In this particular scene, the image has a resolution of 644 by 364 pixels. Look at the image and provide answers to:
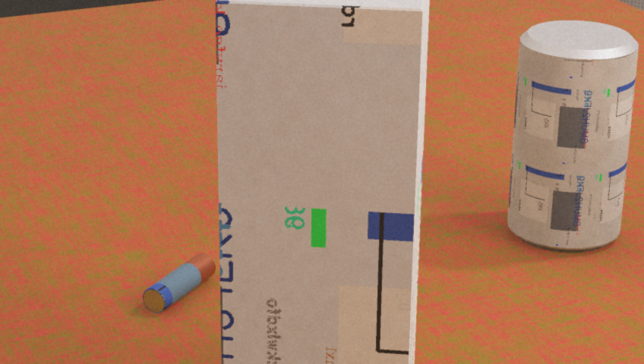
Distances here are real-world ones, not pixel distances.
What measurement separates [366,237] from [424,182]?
1.144 ft

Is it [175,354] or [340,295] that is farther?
[175,354]

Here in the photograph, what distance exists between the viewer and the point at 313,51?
0.552m

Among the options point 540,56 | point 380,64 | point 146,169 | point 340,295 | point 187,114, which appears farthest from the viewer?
point 187,114

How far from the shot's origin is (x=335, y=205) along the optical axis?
1.890ft

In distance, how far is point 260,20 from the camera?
21.66 inches

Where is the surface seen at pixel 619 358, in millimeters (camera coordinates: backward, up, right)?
(-716, -88, 148)

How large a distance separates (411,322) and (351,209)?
62 millimetres

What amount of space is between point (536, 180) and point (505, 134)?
0.194m

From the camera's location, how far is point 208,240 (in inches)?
33.01

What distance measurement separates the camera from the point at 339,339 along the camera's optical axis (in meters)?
0.599

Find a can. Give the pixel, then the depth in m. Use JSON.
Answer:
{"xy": [571, 134], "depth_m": 0.797}

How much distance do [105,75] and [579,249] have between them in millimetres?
448

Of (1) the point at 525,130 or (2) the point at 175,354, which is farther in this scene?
(1) the point at 525,130

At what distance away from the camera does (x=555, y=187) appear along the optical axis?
2.662 feet

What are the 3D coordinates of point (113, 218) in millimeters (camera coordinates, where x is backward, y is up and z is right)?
(-867, -22, -126)

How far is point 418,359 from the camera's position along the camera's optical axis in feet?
2.339

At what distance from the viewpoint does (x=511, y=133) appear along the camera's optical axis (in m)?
1.009
